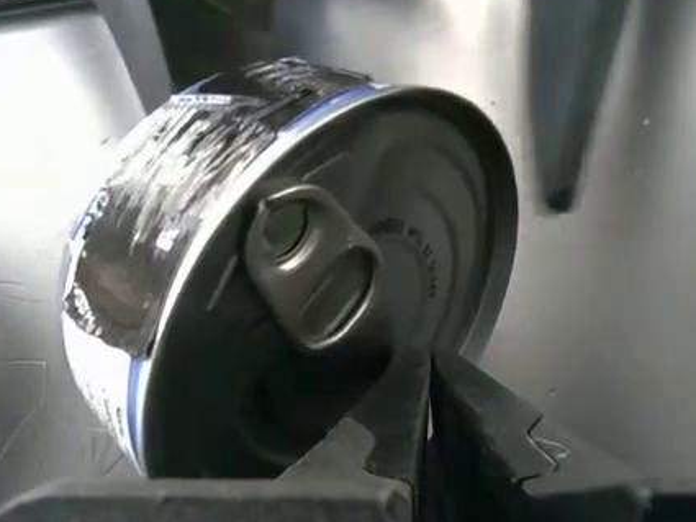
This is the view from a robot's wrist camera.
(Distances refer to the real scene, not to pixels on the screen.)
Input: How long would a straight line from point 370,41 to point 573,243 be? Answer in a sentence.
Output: distance from point 370,41 to point 573,243 is roughly 19.0 cm
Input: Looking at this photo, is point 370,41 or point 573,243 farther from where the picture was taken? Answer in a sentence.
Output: As for point 370,41 and point 573,243, the farther away is point 370,41.
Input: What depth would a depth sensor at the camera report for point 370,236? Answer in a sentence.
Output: The range from the camera to point 370,236 is 9.7 cm.
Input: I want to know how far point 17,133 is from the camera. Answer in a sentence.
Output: The distance between the camera and point 17,133 comes out to 29.8 cm.
